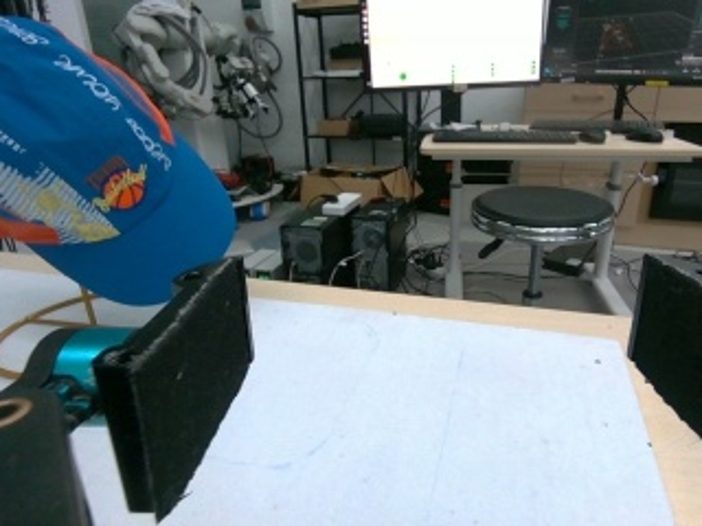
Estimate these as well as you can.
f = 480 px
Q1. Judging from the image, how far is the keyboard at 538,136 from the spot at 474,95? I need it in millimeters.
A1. 1598 mm.

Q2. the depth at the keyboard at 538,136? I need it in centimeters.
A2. 145.4 cm.

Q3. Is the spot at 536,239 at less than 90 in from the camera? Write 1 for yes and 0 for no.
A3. 1

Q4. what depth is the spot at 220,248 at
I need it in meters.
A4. 0.455 m.

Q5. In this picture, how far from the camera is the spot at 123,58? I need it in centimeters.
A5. 279.8 cm.

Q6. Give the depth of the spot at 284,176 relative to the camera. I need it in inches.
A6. 137.0 in.

